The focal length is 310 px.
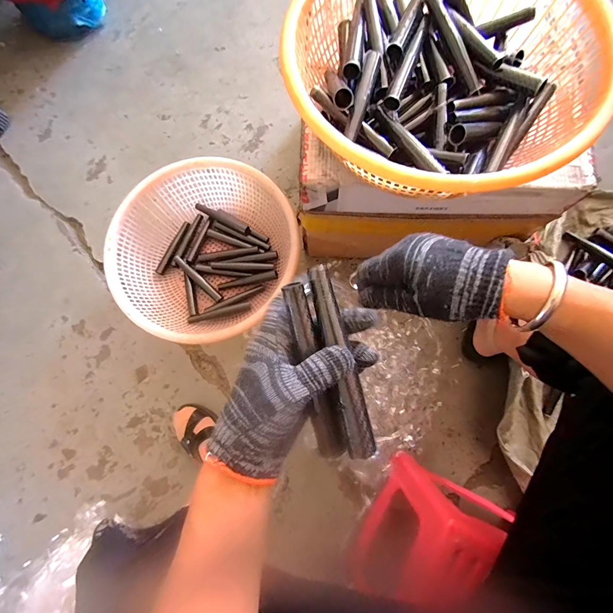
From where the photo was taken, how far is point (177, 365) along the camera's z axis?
73.0 cm

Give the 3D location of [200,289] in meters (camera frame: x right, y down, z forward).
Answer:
(-0.255, -0.041, 0.752)

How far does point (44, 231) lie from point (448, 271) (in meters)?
0.99

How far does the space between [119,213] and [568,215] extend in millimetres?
1029

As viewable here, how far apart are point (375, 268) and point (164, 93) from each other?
0.94m

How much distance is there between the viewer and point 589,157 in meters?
0.47

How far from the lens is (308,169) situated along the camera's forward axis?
1.621ft

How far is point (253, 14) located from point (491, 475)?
53.74 inches

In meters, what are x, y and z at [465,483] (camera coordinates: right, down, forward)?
(0.328, 0.366, 0.642)

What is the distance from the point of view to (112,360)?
73.4cm

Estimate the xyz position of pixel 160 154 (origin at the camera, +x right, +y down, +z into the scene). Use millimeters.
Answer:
(-390, -408, 834)

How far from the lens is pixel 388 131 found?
434 mm

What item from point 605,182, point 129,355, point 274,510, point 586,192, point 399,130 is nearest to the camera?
point 399,130

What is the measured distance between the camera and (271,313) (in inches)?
9.86

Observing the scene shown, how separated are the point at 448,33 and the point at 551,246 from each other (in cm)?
50.0

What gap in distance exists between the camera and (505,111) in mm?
438

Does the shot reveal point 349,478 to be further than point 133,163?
No

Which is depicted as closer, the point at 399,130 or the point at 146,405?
the point at 399,130

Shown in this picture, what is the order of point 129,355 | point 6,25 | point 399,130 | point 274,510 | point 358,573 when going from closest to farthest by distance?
1. point 399,130
2. point 358,573
3. point 274,510
4. point 129,355
5. point 6,25

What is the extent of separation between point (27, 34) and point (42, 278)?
30.71 inches

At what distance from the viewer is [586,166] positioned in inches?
18.45

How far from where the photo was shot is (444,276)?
243mm

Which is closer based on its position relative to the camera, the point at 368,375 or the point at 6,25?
the point at 368,375
